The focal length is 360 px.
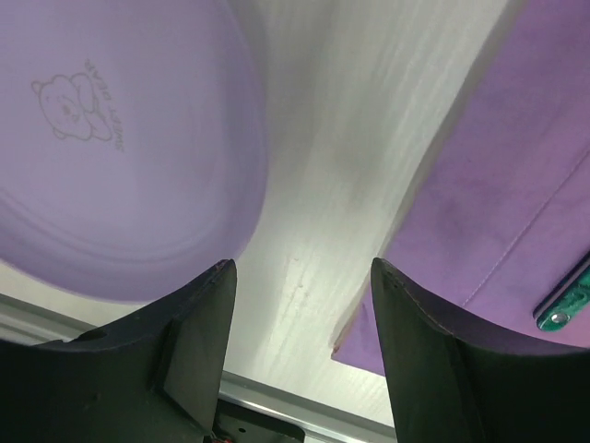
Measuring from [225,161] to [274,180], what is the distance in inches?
0.95

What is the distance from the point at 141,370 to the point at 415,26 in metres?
0.13

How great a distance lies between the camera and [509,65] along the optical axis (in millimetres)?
123

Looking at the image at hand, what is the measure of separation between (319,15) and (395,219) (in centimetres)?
9.0

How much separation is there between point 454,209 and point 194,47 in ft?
0.42

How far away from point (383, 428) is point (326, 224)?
0.605 ft

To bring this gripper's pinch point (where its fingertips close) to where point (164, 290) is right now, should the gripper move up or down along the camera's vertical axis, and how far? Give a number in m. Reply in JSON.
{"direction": "down", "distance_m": 0.019}

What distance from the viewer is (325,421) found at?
0.28 m

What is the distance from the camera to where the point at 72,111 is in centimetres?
16.9

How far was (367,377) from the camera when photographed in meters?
0.23

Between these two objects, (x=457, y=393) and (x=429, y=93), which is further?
(x=429, y=93)

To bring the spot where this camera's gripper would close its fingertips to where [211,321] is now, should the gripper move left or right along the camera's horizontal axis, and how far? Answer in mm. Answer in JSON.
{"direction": "left", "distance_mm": 28}

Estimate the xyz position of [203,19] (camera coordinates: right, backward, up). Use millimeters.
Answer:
(-37, -138, 78)

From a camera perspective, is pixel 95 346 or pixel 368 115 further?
pixel 368 115

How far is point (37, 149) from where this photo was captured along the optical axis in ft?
0.60

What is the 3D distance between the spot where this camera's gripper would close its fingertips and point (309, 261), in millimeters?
42

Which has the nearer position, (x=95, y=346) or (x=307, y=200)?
(x=95, y=346)

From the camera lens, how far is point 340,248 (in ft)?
0.60

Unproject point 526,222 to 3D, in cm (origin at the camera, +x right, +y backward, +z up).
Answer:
(9.7, -15.2, 0.0)

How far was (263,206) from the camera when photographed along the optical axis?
17.8 centimetres

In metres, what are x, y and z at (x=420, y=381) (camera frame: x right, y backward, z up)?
(0.029, -0.086, -0.038)

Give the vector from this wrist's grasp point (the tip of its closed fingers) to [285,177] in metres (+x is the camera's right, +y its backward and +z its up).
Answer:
(-0.008, -0.018, 0.040)

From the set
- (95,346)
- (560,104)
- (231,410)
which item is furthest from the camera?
(231,410)

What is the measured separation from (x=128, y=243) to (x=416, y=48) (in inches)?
6.60

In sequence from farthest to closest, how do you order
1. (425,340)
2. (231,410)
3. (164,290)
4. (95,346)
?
(231,410) → (164,290) → (425,340) → (95,346)

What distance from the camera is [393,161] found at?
0.15 meters

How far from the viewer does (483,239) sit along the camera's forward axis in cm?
16.0
